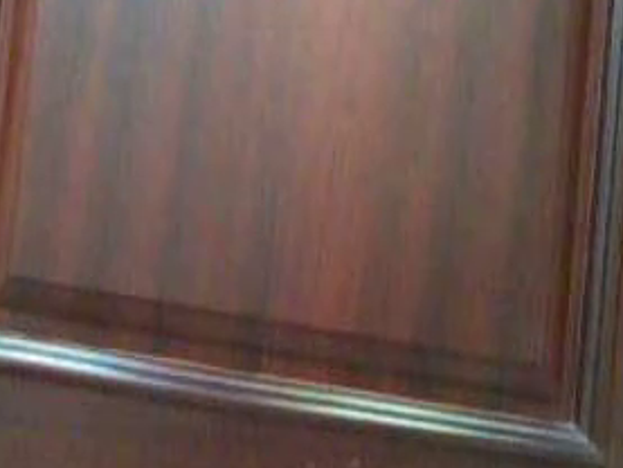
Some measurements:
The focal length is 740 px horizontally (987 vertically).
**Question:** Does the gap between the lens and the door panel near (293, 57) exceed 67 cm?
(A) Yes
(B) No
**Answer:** (B)

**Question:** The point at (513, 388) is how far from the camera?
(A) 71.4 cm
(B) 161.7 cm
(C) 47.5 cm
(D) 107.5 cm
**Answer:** (C)

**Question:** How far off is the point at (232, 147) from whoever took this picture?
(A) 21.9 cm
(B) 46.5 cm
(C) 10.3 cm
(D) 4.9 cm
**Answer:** (B)

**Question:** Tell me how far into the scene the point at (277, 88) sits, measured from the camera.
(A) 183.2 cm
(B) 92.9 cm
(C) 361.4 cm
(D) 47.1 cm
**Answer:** (D)

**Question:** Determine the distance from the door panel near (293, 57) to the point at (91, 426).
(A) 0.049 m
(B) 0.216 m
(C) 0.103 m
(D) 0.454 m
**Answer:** (B)

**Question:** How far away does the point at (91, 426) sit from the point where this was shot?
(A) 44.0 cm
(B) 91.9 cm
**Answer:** (A)

